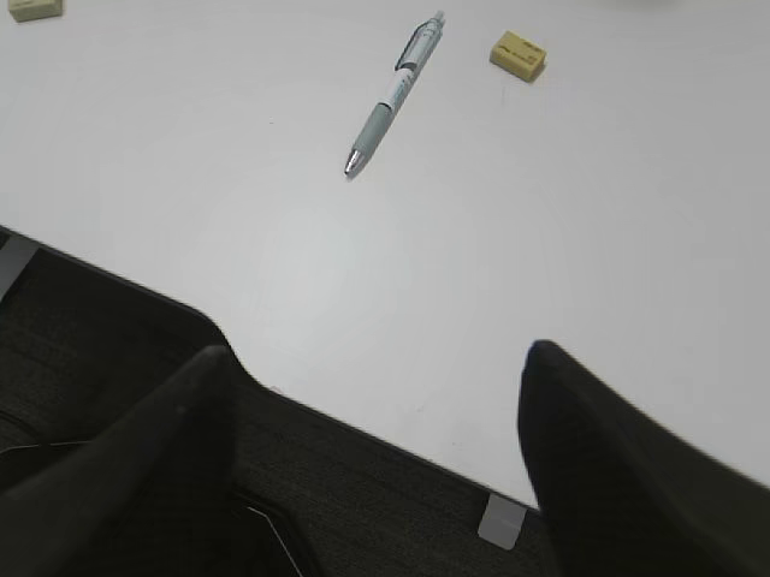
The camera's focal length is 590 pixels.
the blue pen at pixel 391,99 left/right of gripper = right
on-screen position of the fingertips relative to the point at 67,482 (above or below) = above
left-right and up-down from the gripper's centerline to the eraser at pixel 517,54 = right by 3.8 inches, then up by 1.5 inches
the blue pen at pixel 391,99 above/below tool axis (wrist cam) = up by 0.5 inches
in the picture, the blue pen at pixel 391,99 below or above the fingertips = above
